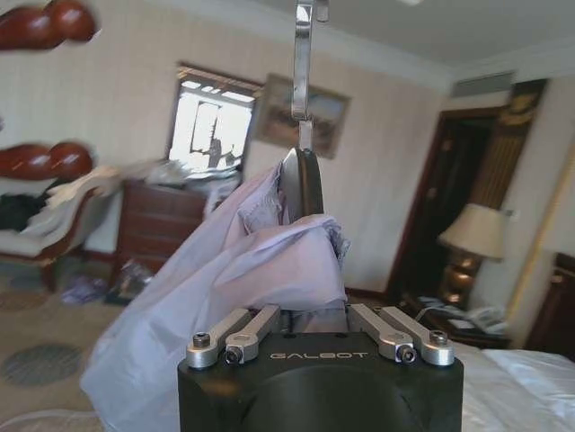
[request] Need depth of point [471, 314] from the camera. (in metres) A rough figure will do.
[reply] 2.3
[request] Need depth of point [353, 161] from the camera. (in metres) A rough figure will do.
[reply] 3.6
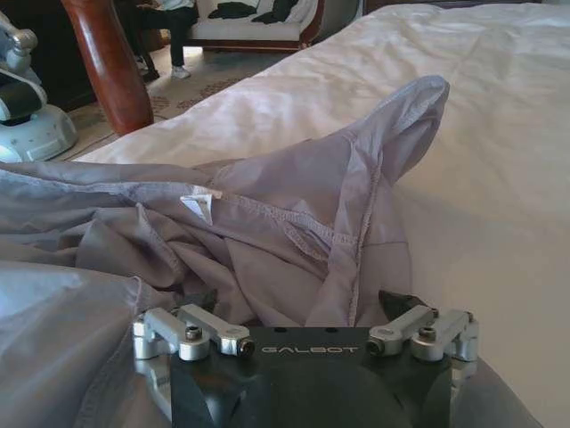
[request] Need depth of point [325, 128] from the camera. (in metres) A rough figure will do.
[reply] 0.5
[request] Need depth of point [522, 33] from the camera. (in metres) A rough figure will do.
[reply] 0.9
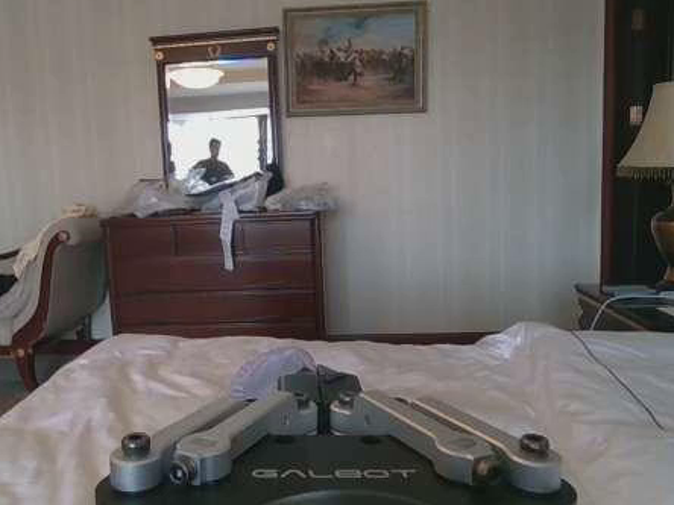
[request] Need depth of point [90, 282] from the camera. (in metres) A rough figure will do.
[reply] 3.3
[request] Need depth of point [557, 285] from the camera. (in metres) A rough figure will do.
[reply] 3.6
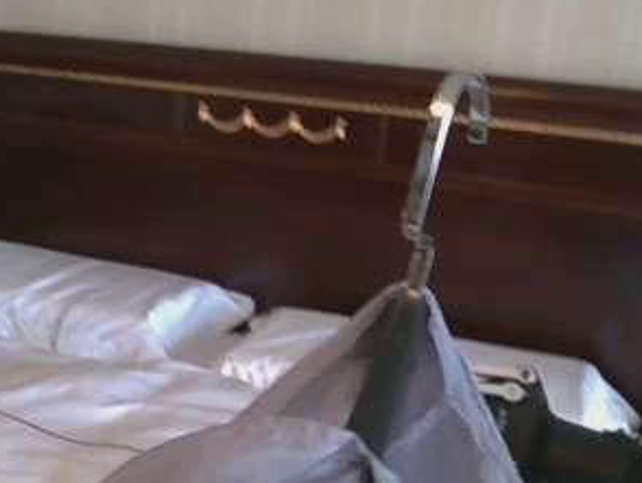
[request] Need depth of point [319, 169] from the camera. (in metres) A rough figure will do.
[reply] 1.9
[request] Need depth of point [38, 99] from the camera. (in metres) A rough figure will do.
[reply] 2.1
